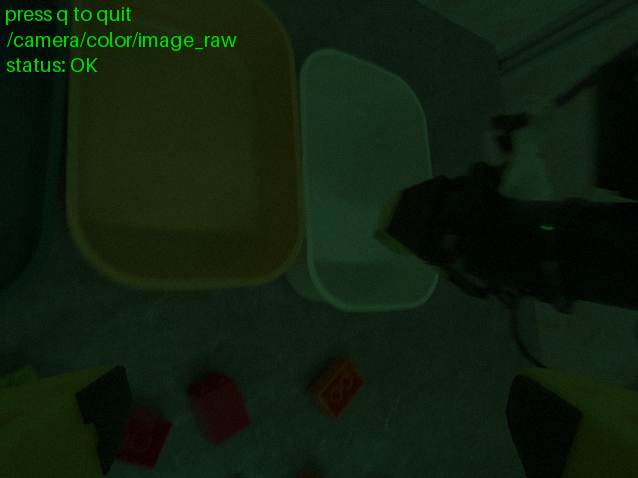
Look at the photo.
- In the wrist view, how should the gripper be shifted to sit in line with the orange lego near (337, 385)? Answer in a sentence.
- The gripper is lined up with the orange lego near (337, 385) once it moves 1.7 cm right and 20.7 cm down.
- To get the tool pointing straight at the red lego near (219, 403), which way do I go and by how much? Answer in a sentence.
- Lining up the fingers on the red lego near (219, 403) means moving them 7.3 cm left and 16.3 cm down.
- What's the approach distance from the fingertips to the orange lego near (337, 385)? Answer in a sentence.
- The approach-axis offset between the TCP and the orange lego near (337, 385) is 19.8 cm.
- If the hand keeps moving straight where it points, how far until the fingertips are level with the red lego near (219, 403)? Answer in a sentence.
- The gripper's remaining advance to be level with the red lego near (219, 403) is 13.7 cm.
